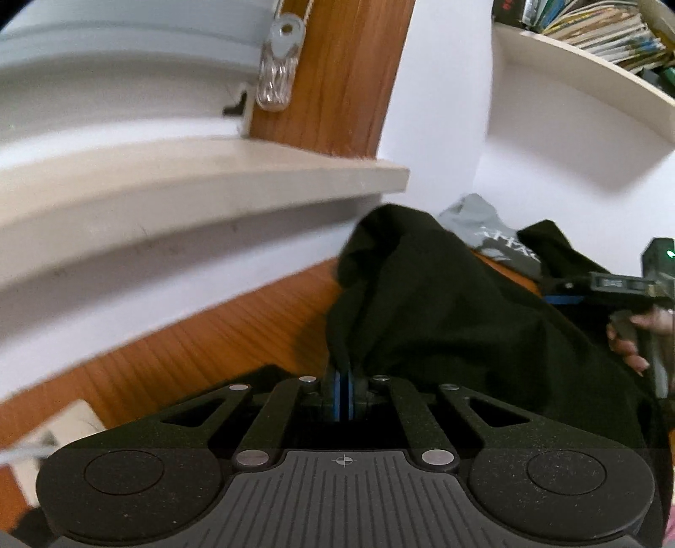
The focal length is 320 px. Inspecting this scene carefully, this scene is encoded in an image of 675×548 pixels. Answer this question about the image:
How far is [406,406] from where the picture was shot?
3.12 inches

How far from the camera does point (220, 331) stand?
202mm

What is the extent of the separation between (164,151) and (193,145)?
3.6 cm

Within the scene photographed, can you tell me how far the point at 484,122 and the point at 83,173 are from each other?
75.3 centimetres

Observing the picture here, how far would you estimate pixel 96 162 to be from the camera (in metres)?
0.126

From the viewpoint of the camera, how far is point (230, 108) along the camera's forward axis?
0.798ft

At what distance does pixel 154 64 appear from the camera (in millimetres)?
148

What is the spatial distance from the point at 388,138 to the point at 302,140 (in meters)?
0.128

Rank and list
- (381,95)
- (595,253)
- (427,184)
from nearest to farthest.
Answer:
(381,95), (427,184), (595,253)

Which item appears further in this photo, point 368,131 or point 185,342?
point 368,131

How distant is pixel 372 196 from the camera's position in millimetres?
347

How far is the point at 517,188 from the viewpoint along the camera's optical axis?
2.316 feet

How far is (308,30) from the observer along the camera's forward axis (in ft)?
0.637

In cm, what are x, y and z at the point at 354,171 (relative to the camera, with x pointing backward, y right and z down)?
(-22.9, 0.8, -9.0)

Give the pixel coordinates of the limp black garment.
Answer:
(443, 303)

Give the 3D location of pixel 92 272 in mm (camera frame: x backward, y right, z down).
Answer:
(-132, -137, -10)

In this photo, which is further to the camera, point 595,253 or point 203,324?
point 595,253
